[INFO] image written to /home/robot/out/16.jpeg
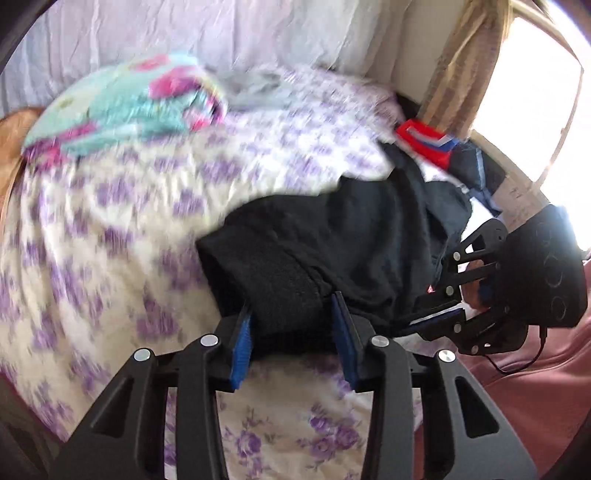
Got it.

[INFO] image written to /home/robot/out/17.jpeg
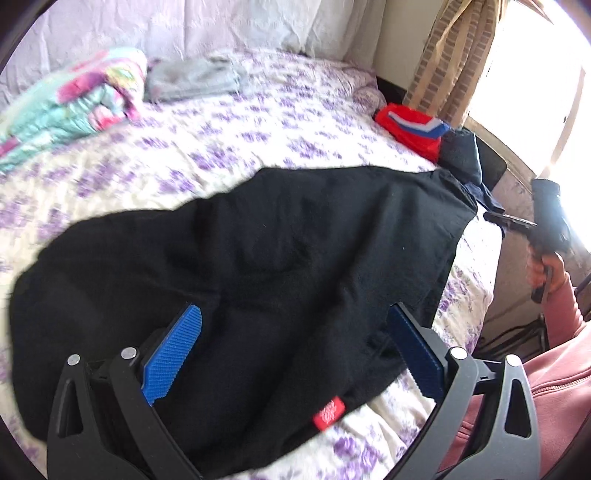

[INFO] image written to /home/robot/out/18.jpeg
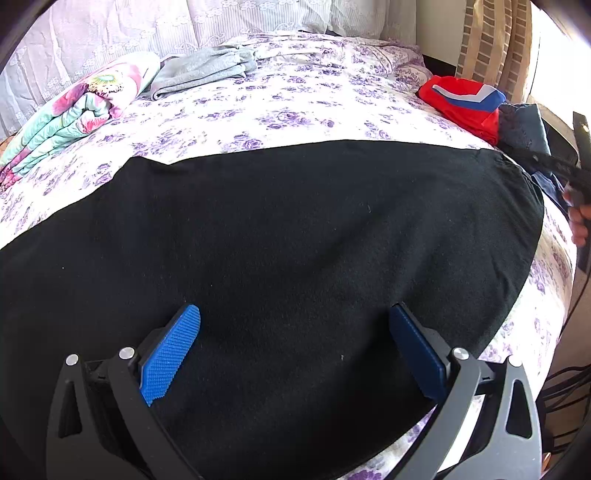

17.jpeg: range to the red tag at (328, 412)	109 mm.
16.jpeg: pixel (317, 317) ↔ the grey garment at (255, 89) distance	656 mm.
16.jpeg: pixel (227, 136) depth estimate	376 mm.
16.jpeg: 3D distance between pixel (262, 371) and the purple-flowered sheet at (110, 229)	216 mm.
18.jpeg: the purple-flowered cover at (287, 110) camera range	270 mm.
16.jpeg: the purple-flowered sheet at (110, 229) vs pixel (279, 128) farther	Pixel (279, 128).
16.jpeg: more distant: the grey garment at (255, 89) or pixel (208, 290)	The grey garment at (255, 89).
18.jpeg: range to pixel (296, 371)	84 mm.
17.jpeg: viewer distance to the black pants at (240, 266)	161 mm.
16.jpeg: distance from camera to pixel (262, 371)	153 mm.
